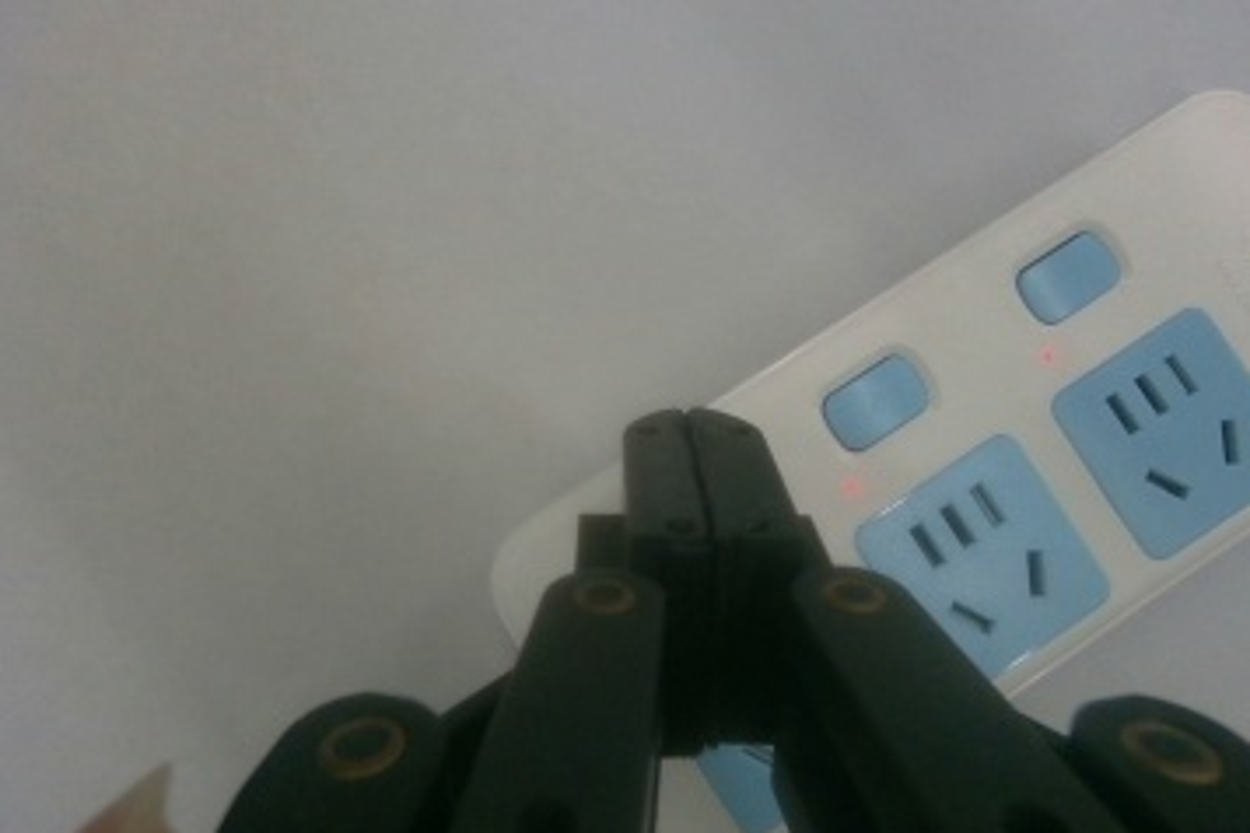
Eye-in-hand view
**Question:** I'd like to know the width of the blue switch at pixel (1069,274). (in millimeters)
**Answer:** I'd put it at 11 mm.

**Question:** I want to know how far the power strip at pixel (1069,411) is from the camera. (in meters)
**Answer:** I'd say 0.132 m.

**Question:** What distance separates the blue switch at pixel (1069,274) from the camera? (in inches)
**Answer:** Roughly 5.3 in.

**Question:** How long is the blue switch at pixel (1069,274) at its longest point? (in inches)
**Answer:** Around 0.7 in, longest side.

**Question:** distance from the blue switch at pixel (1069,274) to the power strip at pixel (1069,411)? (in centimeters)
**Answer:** ~2.4 cm

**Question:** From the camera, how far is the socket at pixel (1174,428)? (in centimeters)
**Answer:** The socket at pixel (1174,428) sits about 13.2 cm away.

